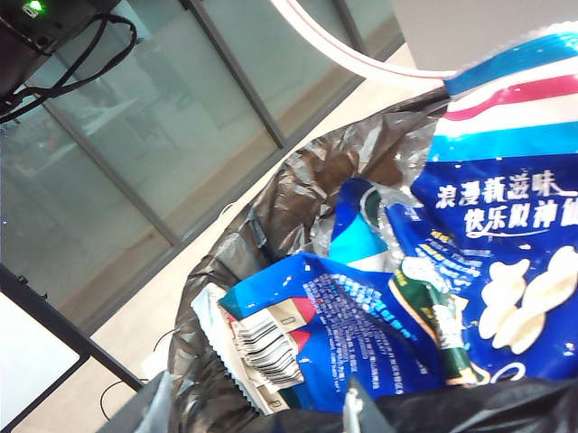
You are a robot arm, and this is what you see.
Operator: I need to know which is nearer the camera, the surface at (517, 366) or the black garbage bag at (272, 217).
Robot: the surface at (517, 366)
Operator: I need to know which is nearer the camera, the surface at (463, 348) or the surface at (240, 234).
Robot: the surface at (463, 348)
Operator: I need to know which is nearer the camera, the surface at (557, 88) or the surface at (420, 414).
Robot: the surface at (420, 414)
